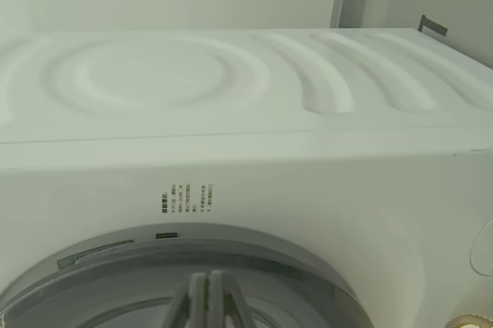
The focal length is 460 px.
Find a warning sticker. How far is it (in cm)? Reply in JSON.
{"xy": [187, 198], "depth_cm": 39.1}
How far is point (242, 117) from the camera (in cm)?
42.1
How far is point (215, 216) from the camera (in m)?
0.404
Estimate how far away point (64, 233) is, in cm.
40.1
